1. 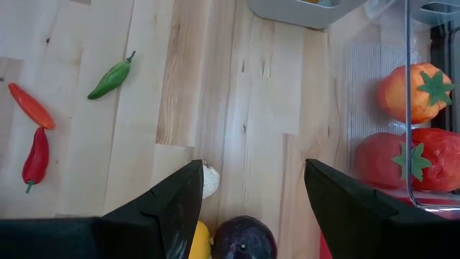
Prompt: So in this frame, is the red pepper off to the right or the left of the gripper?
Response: Left.

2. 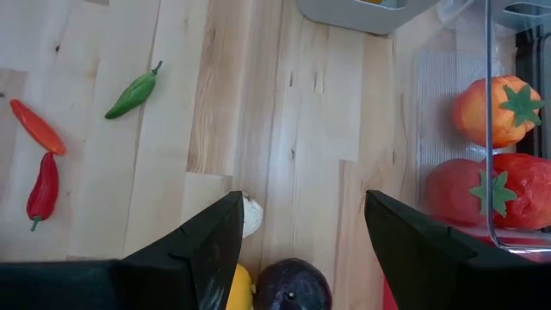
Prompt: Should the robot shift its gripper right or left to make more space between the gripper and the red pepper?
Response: Right.

